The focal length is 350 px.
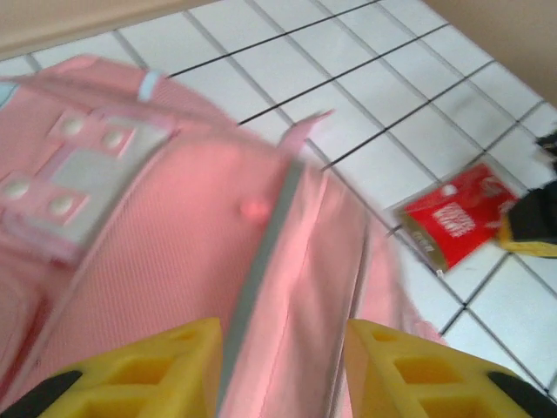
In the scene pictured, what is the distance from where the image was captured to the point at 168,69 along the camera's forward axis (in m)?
0.41

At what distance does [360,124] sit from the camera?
16.91 inches

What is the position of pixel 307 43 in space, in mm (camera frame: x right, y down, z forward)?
(43, -237, 483)

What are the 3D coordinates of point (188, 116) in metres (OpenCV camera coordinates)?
(-0.078, -0.084, 0.304)

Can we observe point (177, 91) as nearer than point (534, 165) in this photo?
Yes

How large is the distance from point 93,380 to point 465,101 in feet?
1.85

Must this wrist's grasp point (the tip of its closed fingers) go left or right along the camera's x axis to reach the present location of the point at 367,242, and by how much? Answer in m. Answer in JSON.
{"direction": "right", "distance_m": 0.077}

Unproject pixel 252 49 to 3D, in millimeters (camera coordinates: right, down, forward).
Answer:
(-32, -214, 454)

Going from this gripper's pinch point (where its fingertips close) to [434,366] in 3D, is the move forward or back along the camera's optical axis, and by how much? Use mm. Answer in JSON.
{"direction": "back", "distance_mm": 22}

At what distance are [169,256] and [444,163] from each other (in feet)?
1.15

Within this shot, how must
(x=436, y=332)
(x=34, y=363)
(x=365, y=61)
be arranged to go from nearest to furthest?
(x=34, y=363) → (x=436, y=332) → (x=365, y=61)

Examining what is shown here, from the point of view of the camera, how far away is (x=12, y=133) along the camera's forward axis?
25.9 centimetres

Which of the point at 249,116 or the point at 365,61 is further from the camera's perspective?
the point at 365,61

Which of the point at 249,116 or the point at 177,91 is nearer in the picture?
the point at 177,91

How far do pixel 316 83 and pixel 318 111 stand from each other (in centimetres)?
5.0

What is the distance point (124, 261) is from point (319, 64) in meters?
0.37

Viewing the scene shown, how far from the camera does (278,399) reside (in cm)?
22.4

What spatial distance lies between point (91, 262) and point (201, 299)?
0.08m

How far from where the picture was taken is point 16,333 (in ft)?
0.70

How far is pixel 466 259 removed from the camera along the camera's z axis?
365 mm

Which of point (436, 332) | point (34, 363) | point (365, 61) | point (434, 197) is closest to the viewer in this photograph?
point (34, 363)

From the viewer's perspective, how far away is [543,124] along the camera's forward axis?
506mm

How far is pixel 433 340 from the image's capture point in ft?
1.02

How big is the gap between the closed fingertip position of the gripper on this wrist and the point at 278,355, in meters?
0.15

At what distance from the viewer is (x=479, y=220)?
389 millimetres

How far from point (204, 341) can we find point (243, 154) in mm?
236

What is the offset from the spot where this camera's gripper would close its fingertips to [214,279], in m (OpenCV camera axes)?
(-0.046, 0.015, 0.154)
